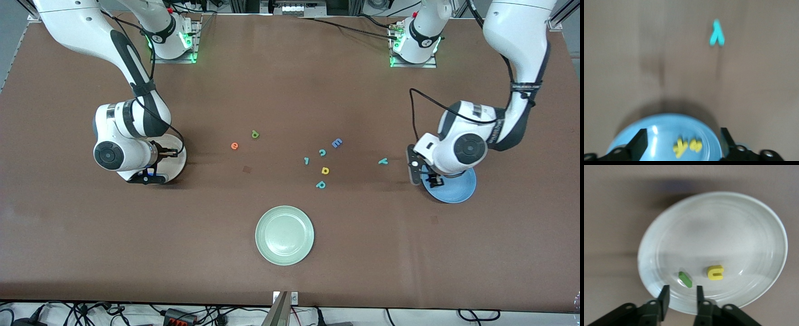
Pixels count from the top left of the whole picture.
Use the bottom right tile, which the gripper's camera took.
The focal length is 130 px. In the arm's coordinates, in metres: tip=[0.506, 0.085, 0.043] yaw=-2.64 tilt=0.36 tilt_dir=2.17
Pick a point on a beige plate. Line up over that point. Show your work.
Beige plate: pixel (735, 232)
Where the gripper would land: (683, 272)
Error right in the image ≈ 0.070 m
Error up in the image ≈ 0.064 m
Image right, in the arm's axes = (cos(yaw), sin(yaw)) = (cos(-2.64), sin(-2.64)) = (-0.877, -0.481)
Image up, in the arm's axes = (-sin(yaw), cos(yaw)) = (0.481, -0.877)
Move = error right × image right + error up × image up = 0.070 × (-0.877, -0.481) + 0.064 × (0.481, -0.877) = (-0.031, -0.090) m
Goal = tip + move = (0.506, 0.085) + (-0.031, -0.090) = (0.475, -0.005) m
Length of the move = √((-0.031)² + (-0.090)²) = 0.095 m
Lined up already (within 0.02 m)? 0.095 ≥ 0.02, so no
